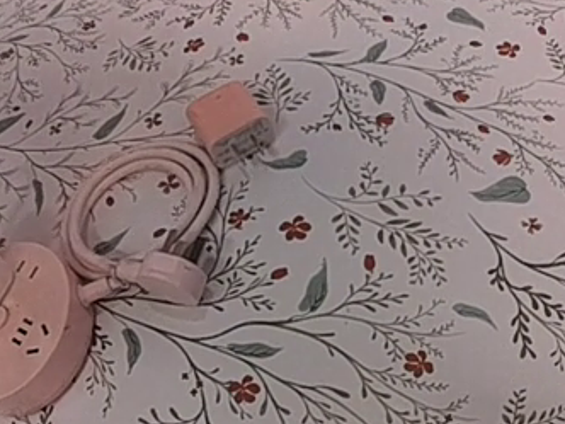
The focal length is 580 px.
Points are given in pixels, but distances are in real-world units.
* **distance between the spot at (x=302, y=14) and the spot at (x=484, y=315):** 10.9 in
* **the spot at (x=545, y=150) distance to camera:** 12.8 in
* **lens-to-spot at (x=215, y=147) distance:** 13.7 in
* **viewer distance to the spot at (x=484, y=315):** 10.9 in
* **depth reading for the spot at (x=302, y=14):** 17.3 in
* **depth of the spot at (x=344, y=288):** 11.9 in
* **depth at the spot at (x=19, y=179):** 16.0 in
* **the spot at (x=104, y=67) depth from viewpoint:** 18.0 in
